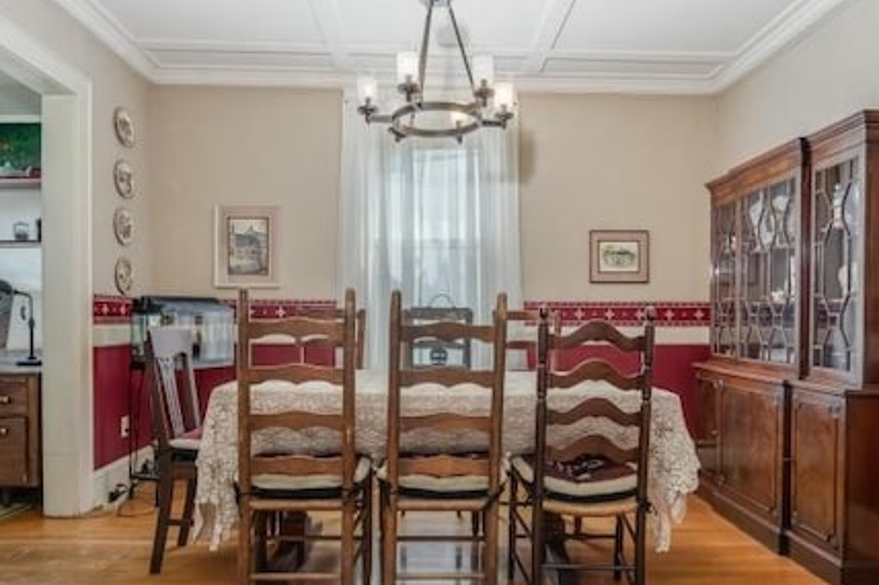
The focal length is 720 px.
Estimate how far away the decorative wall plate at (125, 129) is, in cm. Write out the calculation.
Endpoints: (121, 107), (126, 147)
Real span ≈ 23.9 cm
Span in pixels = sqrt((126 - 121)^2 + (147 - 107)^2) = 40 px
Distance = focal length * real span / span in pixels = 720 * 23.9 / 40 = 430.2 cm
